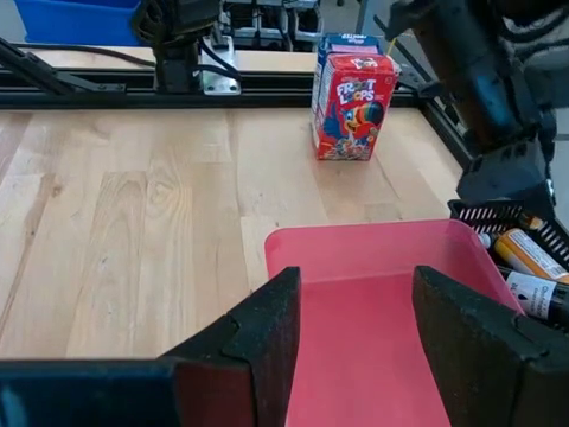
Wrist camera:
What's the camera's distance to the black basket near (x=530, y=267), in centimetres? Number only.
33.9
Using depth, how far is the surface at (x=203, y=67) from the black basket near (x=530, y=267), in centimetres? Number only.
46.5
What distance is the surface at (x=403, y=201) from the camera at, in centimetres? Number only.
44.6
